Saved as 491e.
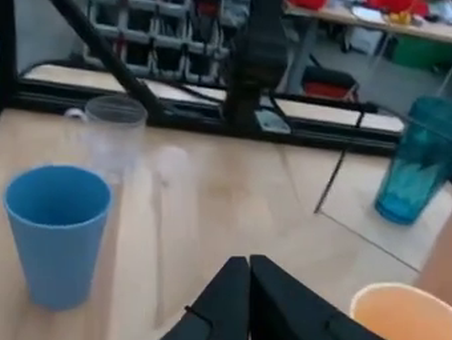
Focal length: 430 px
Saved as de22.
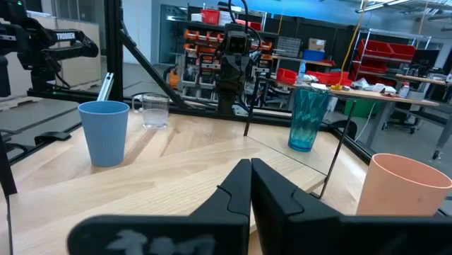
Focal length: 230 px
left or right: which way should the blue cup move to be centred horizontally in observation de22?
Right.
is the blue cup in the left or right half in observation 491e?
Left.
